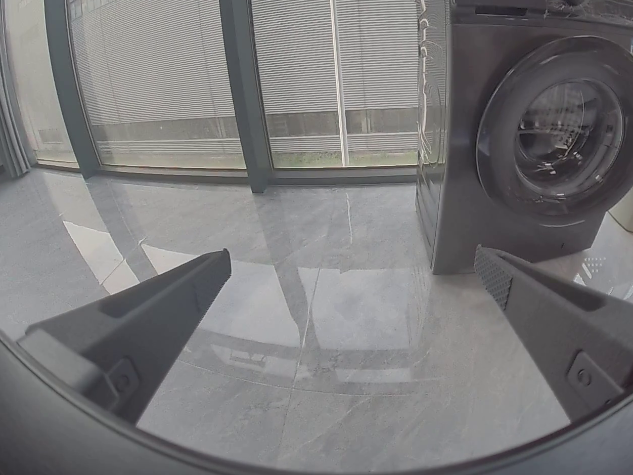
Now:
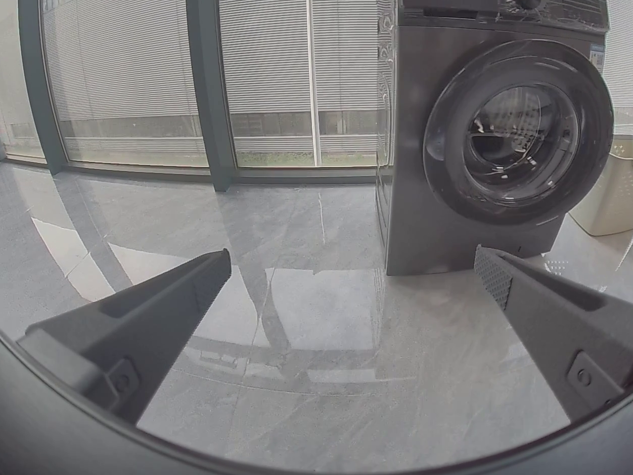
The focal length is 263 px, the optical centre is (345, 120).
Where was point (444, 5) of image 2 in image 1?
[495, 3]
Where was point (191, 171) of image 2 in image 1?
[226, 173]
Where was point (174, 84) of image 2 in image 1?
[208, 87]
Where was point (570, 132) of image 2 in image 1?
[613, 127]
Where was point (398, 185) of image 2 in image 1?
[449, 183]
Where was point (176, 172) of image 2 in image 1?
[212, 174]
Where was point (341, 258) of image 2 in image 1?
[385, 258]
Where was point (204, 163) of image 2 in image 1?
[239, 164]
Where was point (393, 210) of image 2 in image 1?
[443, 208]
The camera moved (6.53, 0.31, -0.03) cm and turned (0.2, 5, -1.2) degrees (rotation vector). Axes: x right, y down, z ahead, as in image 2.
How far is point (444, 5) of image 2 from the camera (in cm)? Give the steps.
Same point in image 1: (495, 3)
Lens distortion: too large to triangulate
Estimated depth ~ 47.6 cm
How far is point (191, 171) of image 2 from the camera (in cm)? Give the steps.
Same point in image 1: (226, 173)
Lens distortion: too large to triangulate
Estimated depth ~ 128.4 cm
